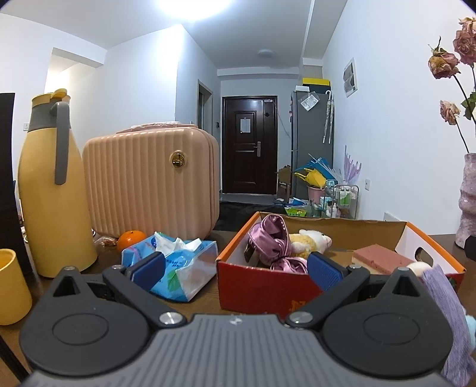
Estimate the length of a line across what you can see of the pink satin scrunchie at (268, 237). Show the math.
Physical size ≈ 5.0 cm
Edge pixels: (260, 259), (290, 242)
Size in the image = √((290 - 260)² + (259 - 242)²) = 34 px
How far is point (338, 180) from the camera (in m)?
2.182
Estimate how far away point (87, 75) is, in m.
2.538
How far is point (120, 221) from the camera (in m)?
0.423
